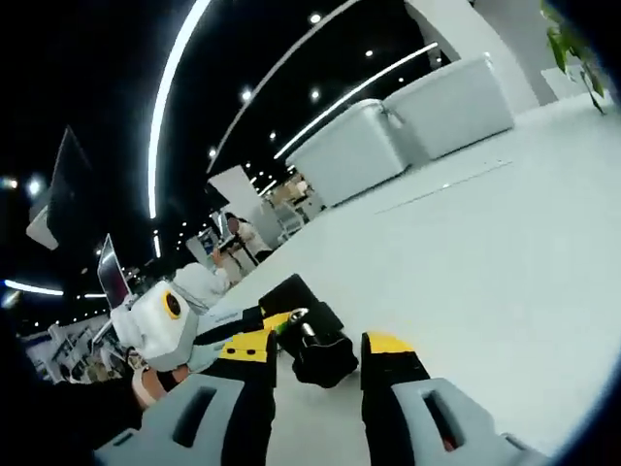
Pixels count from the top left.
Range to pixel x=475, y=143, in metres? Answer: 0.443 metres
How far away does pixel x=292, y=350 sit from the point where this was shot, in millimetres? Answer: 144 millimetres
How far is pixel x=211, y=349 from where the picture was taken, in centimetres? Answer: 14.5 centimetres
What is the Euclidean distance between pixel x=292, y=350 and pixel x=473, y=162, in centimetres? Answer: 45.0 centimetres
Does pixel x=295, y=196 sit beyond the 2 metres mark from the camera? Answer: yes
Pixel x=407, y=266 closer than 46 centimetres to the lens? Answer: yes
